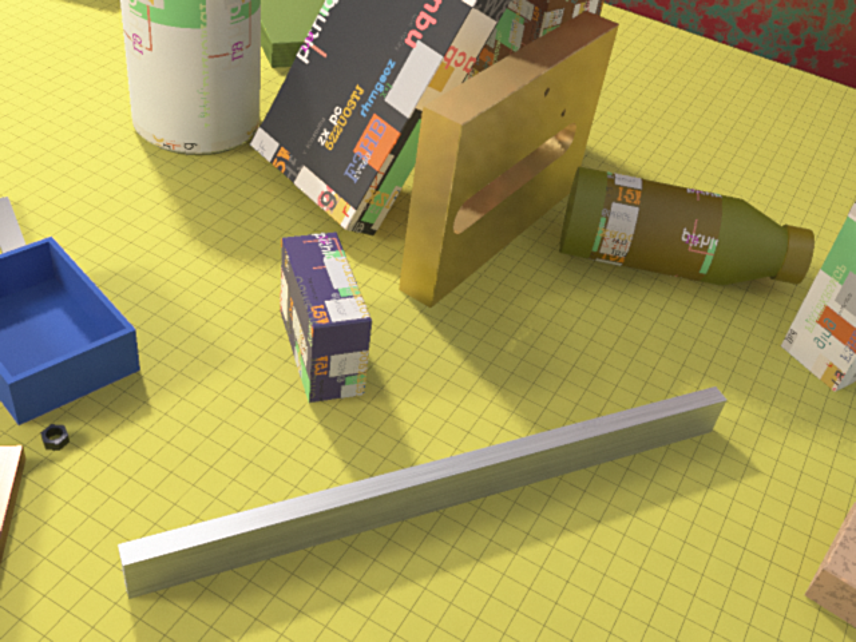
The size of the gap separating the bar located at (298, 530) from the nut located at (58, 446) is 6.8 centimetres.
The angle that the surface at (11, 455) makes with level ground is 1°.
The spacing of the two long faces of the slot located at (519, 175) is 1.9 centimetres.
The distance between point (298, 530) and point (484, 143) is 19.1 centimetres.
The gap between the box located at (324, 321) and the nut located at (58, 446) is 9.9 centimetres.
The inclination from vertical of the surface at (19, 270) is 0°.
